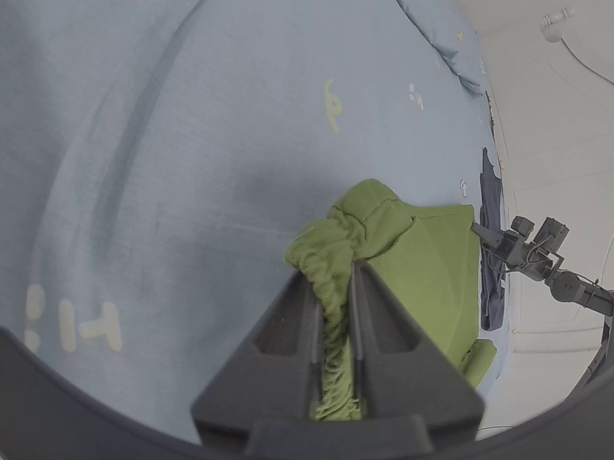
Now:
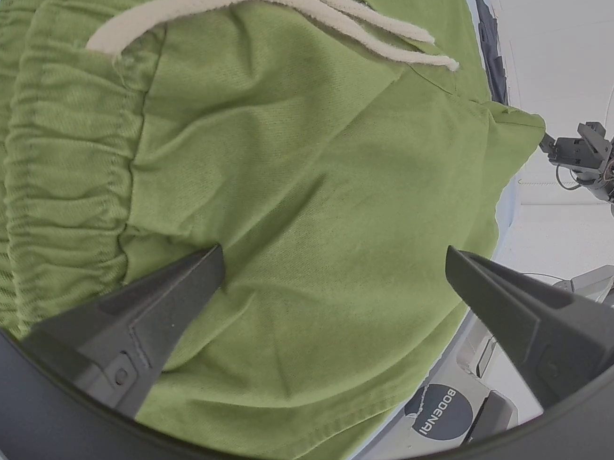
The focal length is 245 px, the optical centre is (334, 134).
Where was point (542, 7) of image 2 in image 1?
[548, 157]
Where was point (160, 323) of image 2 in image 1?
on the gripper
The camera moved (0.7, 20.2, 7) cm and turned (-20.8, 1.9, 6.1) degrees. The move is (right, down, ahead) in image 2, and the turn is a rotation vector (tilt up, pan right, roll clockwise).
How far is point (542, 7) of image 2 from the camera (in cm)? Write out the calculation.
In image 1: (548, 157)
Lens distortion: too large to triangulate
Depth: about 67.5 cm
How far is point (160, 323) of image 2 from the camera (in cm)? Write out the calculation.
In image 1: it moves with the camera, so can't triangulate
Depth: about 4.7 cm
